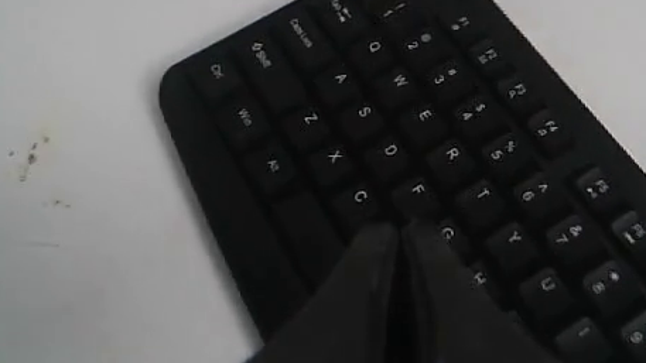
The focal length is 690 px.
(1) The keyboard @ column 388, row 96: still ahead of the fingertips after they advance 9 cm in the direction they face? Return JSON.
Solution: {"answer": true}
